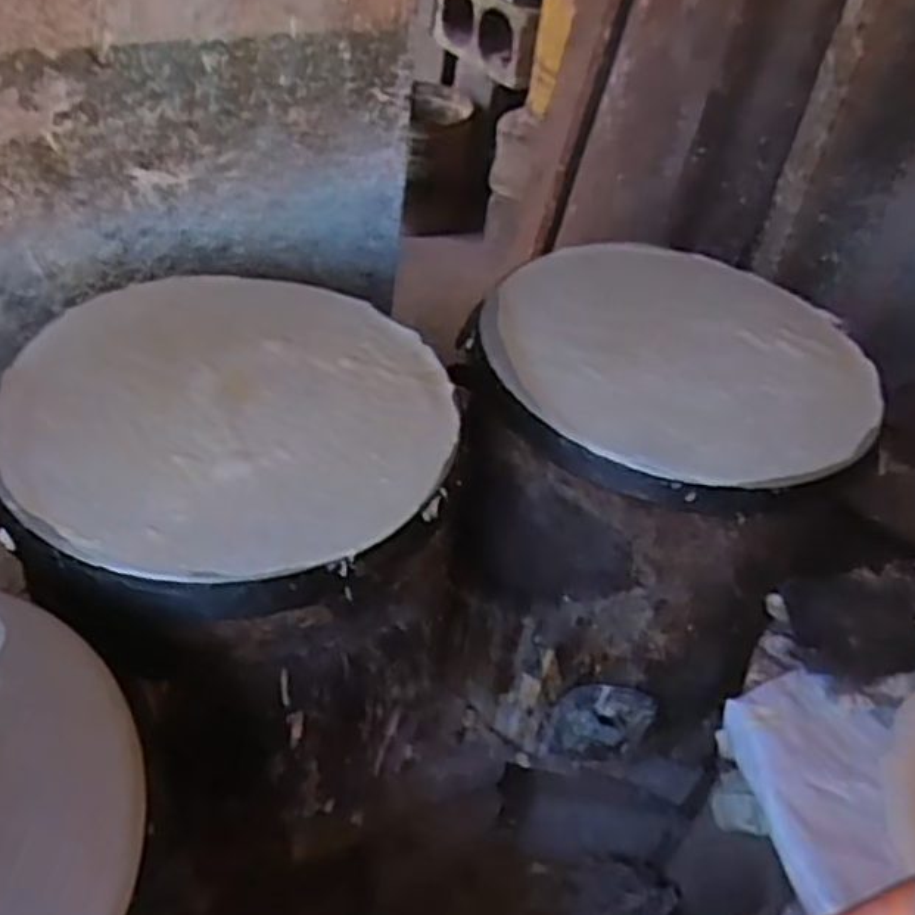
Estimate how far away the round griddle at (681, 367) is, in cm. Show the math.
Edge pixels: (489, 294), (875, 442)
True size ≈ 40.1 cm
Size in the image = √((875 - 489)² + (442 - 294)²) = 413 px
Focal length ≈ 920 px
Depth = focal length · true size / size in the image = 920 · 40.1 / 413 = 89.3 cm
